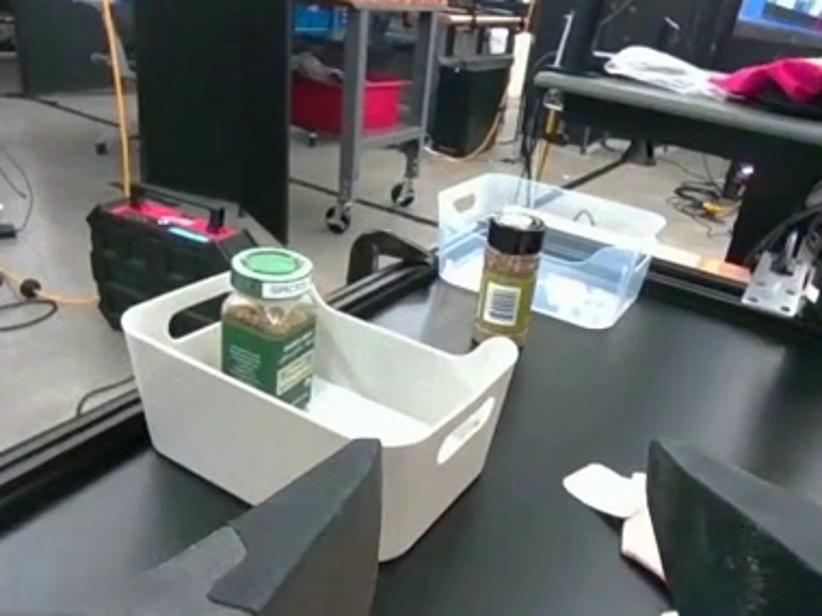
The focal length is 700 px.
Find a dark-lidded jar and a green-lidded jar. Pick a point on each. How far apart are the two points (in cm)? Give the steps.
Dark-lidded jar: at (509, 273), depth ≈ 54.1 cm
Green-lidded jar: at (271, 320), depth ≈ 39.1 cm
Difference in the image plane ≈ 15.0 cm
Depth difference = 54.1 − 39.1 = 15.0 cm
Straight-line distance = √(difference in the image plane² + depth difference²) = √(15.0² + 15.0²) = 21.2 cm
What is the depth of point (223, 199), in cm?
306.3
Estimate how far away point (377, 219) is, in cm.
332.9
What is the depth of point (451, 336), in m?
0.59
